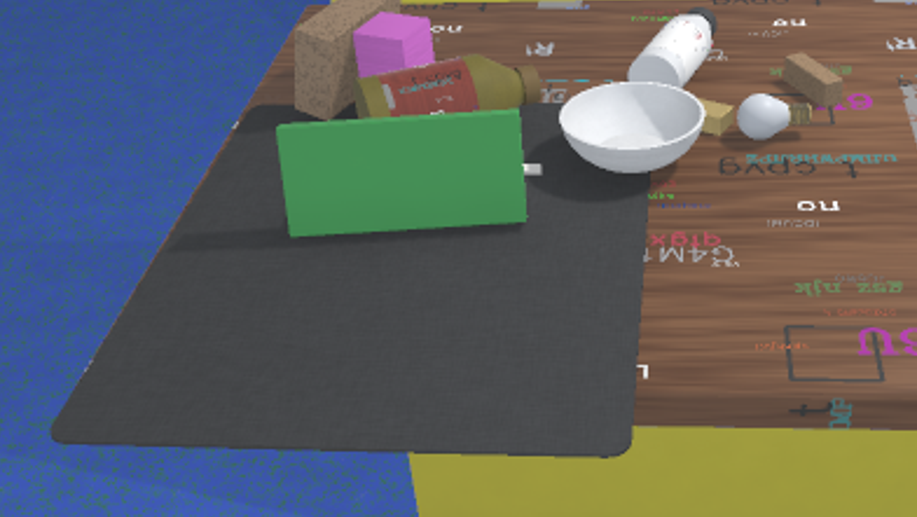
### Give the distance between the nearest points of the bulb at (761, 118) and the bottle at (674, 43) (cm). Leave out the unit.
6.1

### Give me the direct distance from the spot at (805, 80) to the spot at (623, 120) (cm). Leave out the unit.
16.0

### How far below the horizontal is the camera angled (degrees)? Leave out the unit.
33

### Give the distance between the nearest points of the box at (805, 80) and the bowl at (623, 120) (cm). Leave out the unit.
11.7

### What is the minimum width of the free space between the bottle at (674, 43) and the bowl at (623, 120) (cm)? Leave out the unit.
3.5

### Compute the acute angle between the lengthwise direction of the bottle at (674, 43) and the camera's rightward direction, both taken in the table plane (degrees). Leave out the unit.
62

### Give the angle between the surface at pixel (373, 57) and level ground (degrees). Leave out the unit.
90

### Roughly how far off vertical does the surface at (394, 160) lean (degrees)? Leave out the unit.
19

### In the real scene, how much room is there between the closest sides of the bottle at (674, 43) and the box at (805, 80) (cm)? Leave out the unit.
6.6

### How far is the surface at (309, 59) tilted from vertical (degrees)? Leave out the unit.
0

